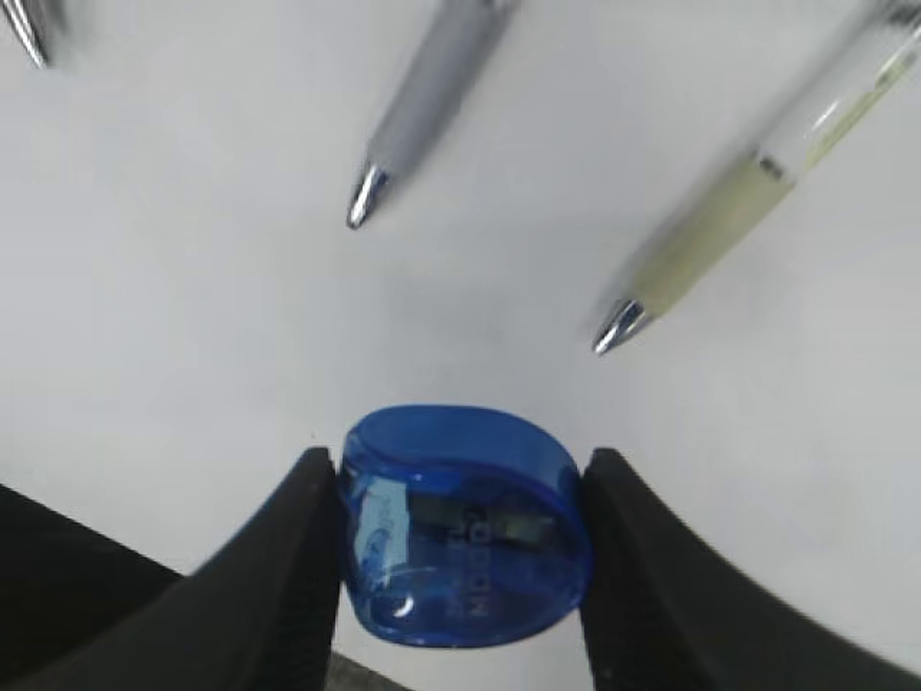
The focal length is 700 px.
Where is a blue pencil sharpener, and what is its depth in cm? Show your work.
Pixel: (465, 521)
Opposite edges: (457, 407), (474, 648)
Apparent size = sqrt((474 - 457)^2 + (648 - 407)^2) = 242 px
Physical size: about 3.7 cm
Distance from the camera = focal length * physical size / apparent size = 700 * 3.7 / 242 = 10.7 cm
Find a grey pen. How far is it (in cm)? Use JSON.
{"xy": [418, 107], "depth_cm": 14.9}
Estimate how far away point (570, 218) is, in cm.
16.7
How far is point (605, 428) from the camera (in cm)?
19.0
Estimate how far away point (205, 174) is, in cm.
16.7
